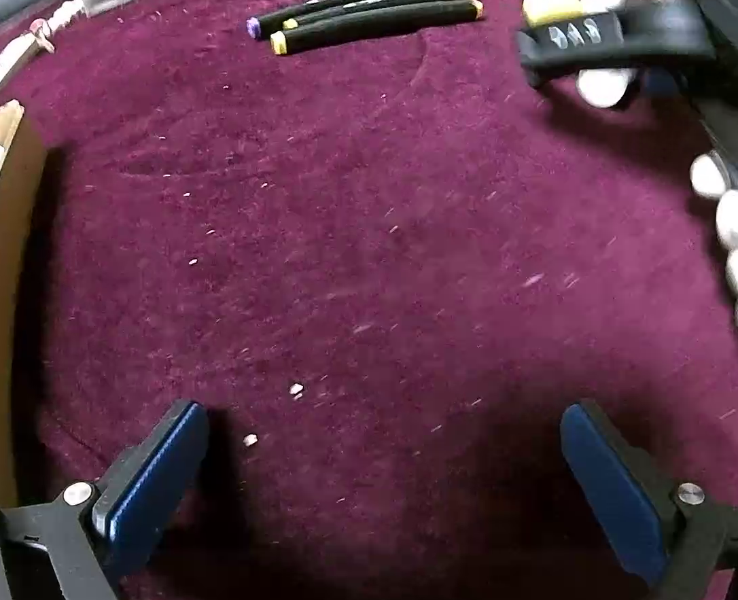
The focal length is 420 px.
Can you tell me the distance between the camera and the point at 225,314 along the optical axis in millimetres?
130

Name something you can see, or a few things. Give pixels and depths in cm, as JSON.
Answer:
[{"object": "maroon cloth", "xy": [310, 234], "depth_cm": 14.5}]

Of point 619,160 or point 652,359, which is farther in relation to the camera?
point 619,160

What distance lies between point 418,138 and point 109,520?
172 mm

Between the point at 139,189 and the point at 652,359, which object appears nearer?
the point at 652,359

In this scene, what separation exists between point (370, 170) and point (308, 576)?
0.142 meters

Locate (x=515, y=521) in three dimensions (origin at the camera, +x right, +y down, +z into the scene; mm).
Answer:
(40, 61, 98)

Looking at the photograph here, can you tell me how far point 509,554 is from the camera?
0.307 ft

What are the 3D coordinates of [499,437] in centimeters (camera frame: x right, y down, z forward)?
(3.7, 3.9, 11.0)

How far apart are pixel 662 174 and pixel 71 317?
0.271 m

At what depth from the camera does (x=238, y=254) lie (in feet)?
0.462

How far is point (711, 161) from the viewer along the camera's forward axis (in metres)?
0.115

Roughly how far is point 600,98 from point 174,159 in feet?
0.730

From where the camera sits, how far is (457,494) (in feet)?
0.337

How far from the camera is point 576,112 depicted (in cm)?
18.4

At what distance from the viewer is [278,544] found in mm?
96

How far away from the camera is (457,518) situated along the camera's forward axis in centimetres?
9.9

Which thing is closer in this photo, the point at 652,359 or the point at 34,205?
the point at 652,359
